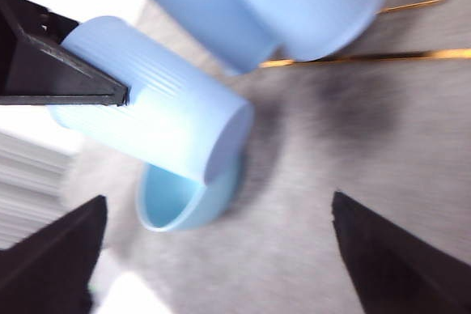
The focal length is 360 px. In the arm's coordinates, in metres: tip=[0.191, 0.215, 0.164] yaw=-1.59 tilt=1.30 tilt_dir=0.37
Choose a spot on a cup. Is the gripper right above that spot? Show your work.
Cup: pixel (156, 120)
Going straight down, the gripper lands at: (441, 286)
Gap right in the image ≈ -0.054 m
Gap up in the image ≈ 0.074 m
Image right, in the arm's axes = (cos(yaw), sin(yaw)) = (cos(-1.59), sin(-1.59)) = (-0.019, -1.000)
Image up, in the arm's axes = (-sin(yaw), cos(yaw)) = (1.000, -0.019)
Move = gap right × image right + gap up × image up = -0.054 × (-0.019, -1.000) + 0.074 × (1.000, -0.019) = (0.075, 0.053) m
New position = tip + move = (0.191, 0.215) + (0.075, 0.053) = (0.266, 0.268) m
Length of the move = √(0.075² + 0.053²) = 0.092 m
Lined up (within 0.02 m)? 0.092 ≥ 0.02, so no
